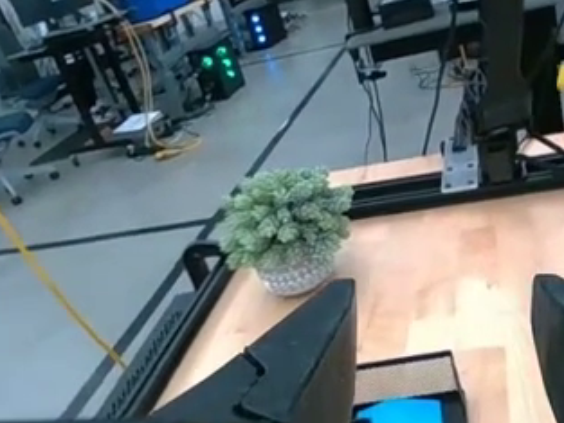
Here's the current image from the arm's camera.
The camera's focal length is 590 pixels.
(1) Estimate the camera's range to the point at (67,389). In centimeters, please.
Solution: I'd estimate 229 cm.
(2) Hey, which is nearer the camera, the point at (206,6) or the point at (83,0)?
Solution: The point at (83,0) is closest.
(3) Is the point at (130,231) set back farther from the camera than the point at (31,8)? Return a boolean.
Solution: false
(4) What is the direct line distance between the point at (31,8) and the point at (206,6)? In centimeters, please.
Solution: That's roughly 167 cm.
